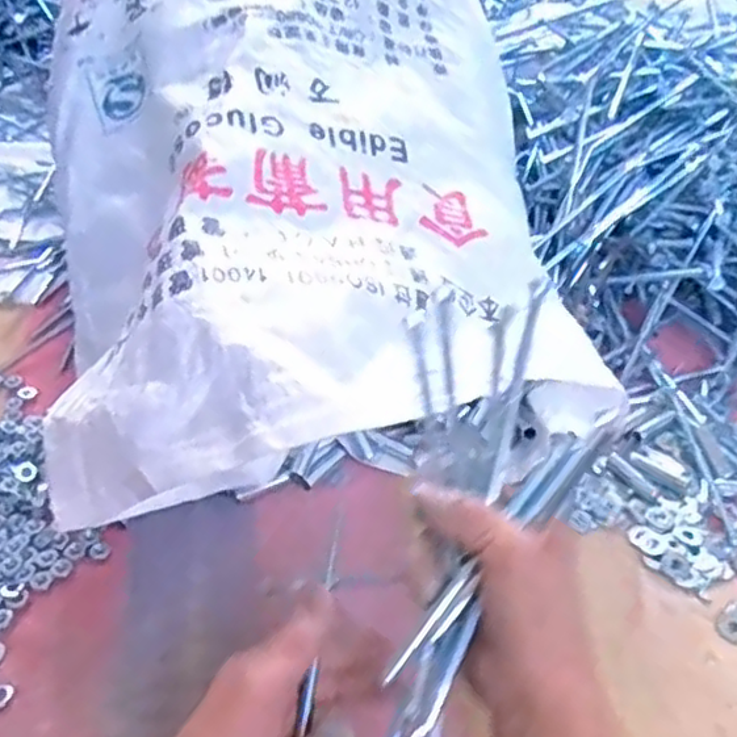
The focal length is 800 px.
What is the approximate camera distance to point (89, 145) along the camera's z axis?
0.73m

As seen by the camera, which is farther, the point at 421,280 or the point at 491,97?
the point at 491,97

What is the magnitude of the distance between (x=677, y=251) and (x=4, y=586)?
60.1cm

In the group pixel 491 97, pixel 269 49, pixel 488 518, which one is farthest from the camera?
pixel 491 97

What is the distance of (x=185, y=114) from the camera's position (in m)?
0.63

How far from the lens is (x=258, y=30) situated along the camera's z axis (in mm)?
692

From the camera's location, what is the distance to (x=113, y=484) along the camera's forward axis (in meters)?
0.47

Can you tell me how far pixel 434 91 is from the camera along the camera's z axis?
2.403 feet

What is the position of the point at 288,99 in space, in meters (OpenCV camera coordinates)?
(-0.065, -0.216, 0.646)

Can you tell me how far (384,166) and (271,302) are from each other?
8.28 inches

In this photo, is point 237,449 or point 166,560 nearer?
point 237,449

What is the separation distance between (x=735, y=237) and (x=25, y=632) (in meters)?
0.64

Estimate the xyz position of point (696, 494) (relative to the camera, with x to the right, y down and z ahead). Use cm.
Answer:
(23.5, 9.0, 57.6)

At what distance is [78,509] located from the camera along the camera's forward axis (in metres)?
0.48

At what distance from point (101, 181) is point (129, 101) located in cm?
9.5

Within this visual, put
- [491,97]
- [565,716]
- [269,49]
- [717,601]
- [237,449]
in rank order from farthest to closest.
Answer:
[491,97] > [269,49] > [717,601] > [237,449] > [565,716]

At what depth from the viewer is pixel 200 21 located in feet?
2.36

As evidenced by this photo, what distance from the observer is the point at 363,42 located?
0.73 m

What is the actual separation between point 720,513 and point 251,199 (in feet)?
1.31

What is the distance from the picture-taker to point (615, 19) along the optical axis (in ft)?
2.80

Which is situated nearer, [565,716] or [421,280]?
[565,716]

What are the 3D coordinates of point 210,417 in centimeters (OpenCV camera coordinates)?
(-9.1, 2.8, 45.9)

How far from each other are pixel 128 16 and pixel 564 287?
1.629ft
